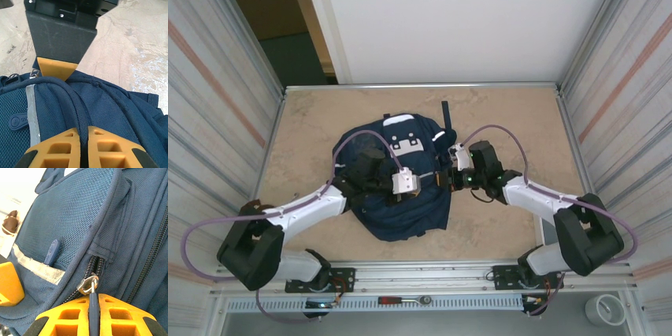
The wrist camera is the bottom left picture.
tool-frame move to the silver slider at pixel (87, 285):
0.5 cm left, then 1.8 cm up, then 0.6 cm back.
